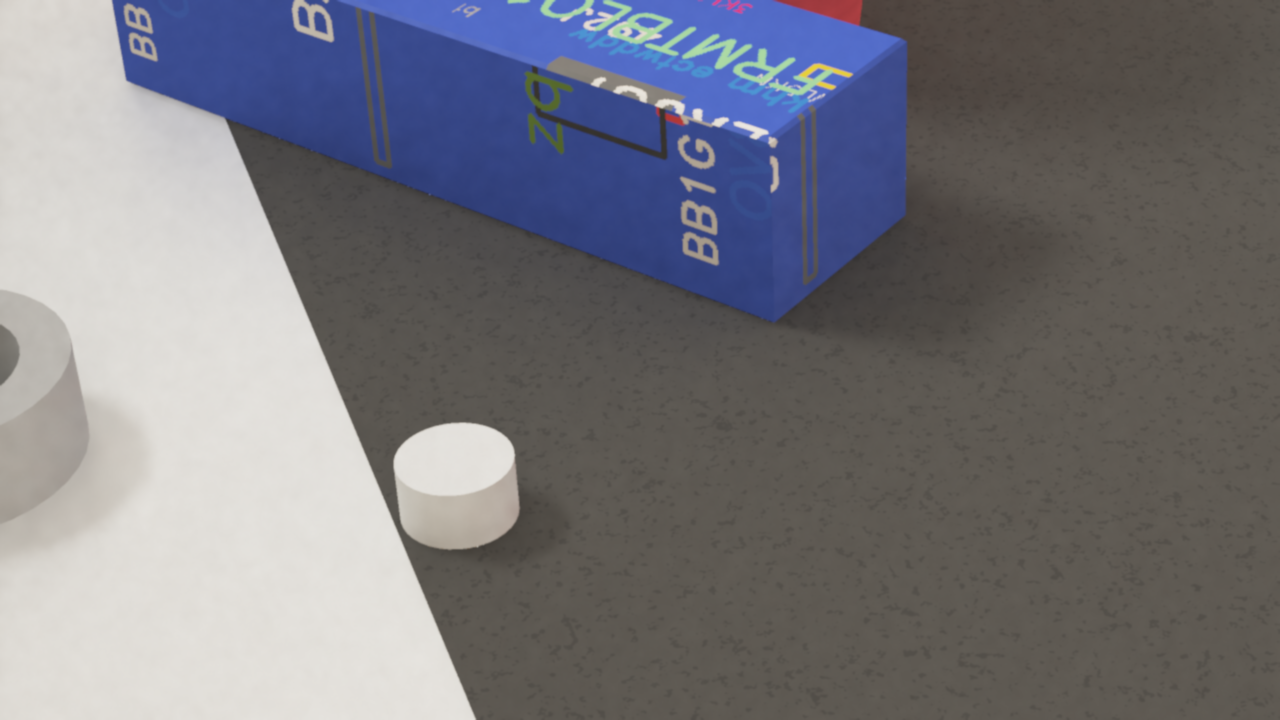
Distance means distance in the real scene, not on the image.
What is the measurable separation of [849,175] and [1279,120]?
0.340 feet

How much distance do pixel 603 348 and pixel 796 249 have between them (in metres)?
0.04

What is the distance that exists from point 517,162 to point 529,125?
0.033ft

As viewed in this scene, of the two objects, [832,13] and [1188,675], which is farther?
[832,13]

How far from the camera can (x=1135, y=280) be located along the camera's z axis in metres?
0.50

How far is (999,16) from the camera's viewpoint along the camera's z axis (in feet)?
1.93

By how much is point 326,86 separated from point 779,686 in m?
0.18

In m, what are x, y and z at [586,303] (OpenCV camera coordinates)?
(-0.010, -0.011, 0.501)

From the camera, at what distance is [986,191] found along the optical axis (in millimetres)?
527

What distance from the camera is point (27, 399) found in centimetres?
45.1

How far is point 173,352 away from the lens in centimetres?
49.5

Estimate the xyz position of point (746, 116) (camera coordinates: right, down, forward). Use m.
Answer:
(0.019, -0.043, 0.477)

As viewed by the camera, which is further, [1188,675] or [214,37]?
[214,37]

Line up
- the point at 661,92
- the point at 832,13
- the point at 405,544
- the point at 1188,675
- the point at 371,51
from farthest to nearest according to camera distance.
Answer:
1. the point at 832,13
2. the point at 371,51
3. the point at 661,92
4. the point at 405,544
5. the point at 1188,675

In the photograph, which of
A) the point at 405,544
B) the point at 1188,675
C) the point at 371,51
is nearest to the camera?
the point at 1188,675

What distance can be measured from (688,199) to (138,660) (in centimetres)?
13.4

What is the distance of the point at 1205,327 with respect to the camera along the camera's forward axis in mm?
485

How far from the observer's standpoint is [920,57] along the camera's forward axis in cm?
57.3

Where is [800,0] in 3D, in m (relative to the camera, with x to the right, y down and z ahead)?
(0.033, -0.074, 0.554)

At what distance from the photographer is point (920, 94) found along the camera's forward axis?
0.56 metres

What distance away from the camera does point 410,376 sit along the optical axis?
484 millimetres

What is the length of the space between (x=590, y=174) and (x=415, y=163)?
47 mm
